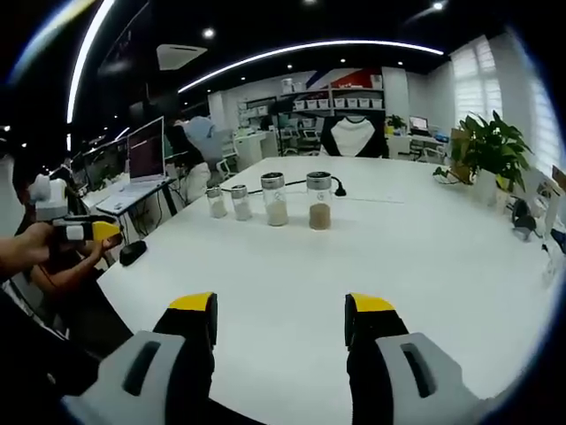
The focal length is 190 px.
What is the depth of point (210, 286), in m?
0.30
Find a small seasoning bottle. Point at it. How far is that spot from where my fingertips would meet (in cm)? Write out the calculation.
Where the fingertips would meet: at (296, 288), depth: about 12.8 cm
Small seasoning bottle: at (240, 199), depth: about 47.4 cm
Forward = object depth - fingertip depth = 47.4 - 12.8 = 34.6 cm
Right of the fingertips: about -11.4 cm
Down from the fingertips: about -8.8 cm
Total distance = sqrt(forward^2 + right^2 + down^2) = sqrt(34.6^2 + (-11.4)^2 + (-8.8)^2) = 37.5 cm
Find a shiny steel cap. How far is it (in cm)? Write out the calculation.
Position in the image: (319, 181)
Edge pixels: (306, 181), (331, 181)
Apparent size = 331 - 306 = 25 px
True size: about 5.2 cm
Depth = focal length * true size / apparent size = 190 * 5.2 / 25 = 39.5 cm
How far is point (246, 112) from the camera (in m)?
5.14
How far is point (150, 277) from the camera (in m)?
0.32
